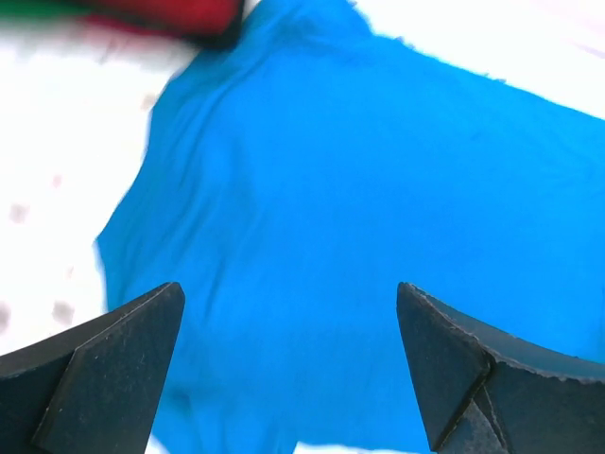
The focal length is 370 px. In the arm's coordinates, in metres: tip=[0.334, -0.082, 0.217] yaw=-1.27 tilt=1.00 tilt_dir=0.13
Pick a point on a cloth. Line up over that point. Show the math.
Cloth: pixel (328, 165)
Where the gripper would land: (239, 285)
Gap right in the image ≈ 0.089 m
Gap up in the image ≈ 0.123 m
Image right, in the arm's axes = (cos(yaw), sin(yaw)) = (cos(-1.27), sin(-1.27)) = (0.296, -0.955)
Image up, in the arm's axes = (-sin(yaw), cos(yaw)) = (0.955, 0.296)
Move = gap right * image right + gap up * image up = 0.089 * (0.296, -0.955) + 0.123 * (0.955, 0.296) = (0.144, -0.049) m
Goal = tip + move = (0.334, -0.082) + (0.144, -0.049) = (0.478, -0.131) m
Length of the move = sqrt(0.144^2 + (-0.049)^2) = 0.152 m
Lined up before moving (within 0.02 m)? 0.152 >= 0.02, so no
